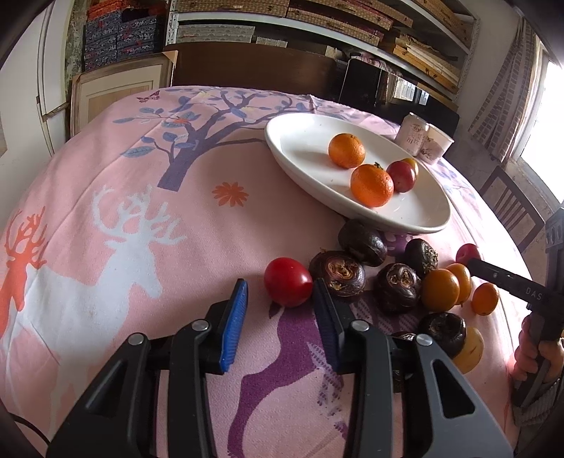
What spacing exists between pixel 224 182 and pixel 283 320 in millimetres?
138

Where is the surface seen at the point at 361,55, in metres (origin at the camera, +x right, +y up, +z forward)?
(0.481, 1.034, 0.884)

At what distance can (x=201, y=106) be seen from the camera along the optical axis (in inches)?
13.08

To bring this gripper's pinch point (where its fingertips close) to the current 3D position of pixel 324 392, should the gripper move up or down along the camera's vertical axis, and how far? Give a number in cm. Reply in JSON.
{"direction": "down", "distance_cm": 5.9}

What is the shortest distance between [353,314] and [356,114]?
0.57 metres

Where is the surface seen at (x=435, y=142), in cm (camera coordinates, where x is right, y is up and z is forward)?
(35.0, 20.1, 36.2)

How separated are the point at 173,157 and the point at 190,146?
32 mm

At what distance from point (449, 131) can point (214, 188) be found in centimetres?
167.0

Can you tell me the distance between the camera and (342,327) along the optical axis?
0.249 feet

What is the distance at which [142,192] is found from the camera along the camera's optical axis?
0.17m

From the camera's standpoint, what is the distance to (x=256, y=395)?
9.3cm

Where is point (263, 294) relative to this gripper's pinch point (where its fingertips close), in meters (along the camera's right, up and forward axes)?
(-0.010, -0.006, 0.005)

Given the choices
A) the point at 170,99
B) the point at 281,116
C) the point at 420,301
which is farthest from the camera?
the point at 170,99

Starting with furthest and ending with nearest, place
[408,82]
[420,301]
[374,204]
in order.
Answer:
[408,82] → [374,204] → [420,301]

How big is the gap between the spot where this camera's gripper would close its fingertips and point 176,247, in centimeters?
7.9

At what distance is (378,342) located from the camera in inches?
2.50

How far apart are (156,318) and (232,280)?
56 millimetres

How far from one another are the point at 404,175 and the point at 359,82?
99.1cm

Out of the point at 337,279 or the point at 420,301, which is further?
the point at 420,301

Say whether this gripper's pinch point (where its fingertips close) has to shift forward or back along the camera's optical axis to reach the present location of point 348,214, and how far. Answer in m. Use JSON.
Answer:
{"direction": "forward", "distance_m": 0.041}

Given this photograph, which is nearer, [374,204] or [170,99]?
[374,204]

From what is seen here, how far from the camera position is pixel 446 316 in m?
0.12

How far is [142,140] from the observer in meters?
0.23

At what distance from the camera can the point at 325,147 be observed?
0.950 feet

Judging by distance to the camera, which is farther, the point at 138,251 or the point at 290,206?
the point at 290,206

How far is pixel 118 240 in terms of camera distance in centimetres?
13.2

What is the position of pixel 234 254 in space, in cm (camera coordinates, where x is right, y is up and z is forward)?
(-3.2, -1.6, 15.1)
